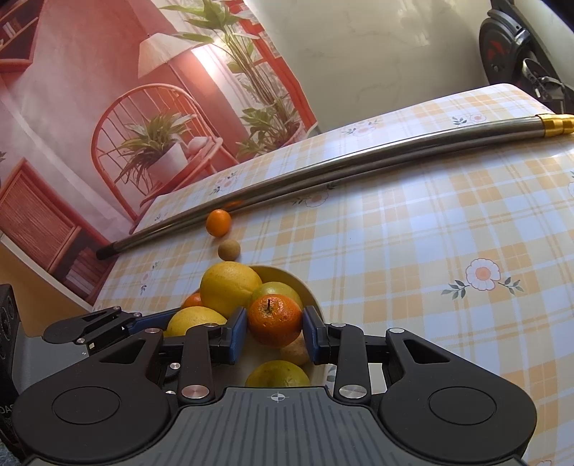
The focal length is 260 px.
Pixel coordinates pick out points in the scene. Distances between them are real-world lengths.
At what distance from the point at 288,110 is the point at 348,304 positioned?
1.060 metres

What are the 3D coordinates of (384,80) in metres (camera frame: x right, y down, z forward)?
(0.546, -0.842, 1.049)

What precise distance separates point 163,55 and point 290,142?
0.641 metres

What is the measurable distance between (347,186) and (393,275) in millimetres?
145

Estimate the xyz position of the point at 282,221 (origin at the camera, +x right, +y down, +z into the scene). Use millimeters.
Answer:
(10, -37, 338)

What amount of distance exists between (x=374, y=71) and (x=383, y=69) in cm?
4.8

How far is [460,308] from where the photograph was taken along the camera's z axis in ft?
0.530

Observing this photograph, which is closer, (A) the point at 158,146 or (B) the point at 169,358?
(B) the point at 169,358

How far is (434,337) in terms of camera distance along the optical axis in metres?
0.161

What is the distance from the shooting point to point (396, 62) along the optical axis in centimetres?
96.0

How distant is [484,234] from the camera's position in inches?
7.11

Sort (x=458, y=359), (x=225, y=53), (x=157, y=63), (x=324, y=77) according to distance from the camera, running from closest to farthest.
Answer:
(x=458, y=359)
(x=157, y=63)
(x=225, y=53)
(x=324, y=77)

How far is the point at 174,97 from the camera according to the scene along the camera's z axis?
0.740 meters

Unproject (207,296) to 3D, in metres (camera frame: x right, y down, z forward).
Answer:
(-0.062, 0.043, 0.243)

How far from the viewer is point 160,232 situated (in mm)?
488

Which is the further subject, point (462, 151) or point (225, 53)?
point (225, 53)

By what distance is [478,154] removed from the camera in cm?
23.1

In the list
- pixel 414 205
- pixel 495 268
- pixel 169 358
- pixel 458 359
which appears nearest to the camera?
pixel 458 359

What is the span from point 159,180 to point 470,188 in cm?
82.9

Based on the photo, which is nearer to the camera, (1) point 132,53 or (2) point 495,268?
(2) point 495,268

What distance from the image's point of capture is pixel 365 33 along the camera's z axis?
0.885 m

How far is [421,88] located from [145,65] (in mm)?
1246

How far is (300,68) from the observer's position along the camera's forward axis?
105.4 centimetres
